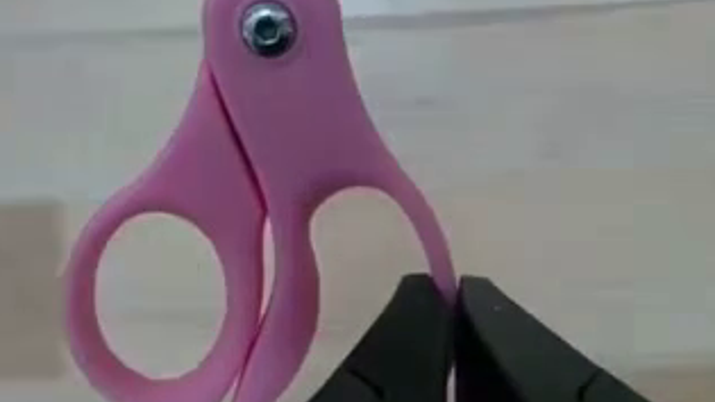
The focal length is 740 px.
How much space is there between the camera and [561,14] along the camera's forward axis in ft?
0.621

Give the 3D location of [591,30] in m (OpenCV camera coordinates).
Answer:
(0.061, -0.044, 0.189)

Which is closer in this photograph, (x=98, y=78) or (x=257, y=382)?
(x=257, y=382)

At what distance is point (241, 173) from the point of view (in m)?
0.098

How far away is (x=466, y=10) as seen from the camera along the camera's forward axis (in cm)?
19.1

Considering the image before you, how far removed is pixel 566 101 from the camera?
0.618 feet

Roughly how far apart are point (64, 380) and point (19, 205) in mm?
48

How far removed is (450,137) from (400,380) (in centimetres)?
12.4

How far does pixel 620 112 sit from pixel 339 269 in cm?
8.3

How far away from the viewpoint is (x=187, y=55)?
197 mm

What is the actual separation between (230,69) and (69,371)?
13.5cm

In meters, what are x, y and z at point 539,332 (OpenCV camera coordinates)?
(0.021, 0.015, 0.086)

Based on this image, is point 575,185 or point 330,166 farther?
point 575,185

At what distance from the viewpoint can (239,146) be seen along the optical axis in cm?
9.7

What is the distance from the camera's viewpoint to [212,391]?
0.108 meters

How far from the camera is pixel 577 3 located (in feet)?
0.621

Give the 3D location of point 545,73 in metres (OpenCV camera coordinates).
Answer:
(0.049, -0.033, 0.189)

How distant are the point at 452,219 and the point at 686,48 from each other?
2.93 inches

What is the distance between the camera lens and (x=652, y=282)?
0.185 meters

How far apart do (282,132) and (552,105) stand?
0.372 ft
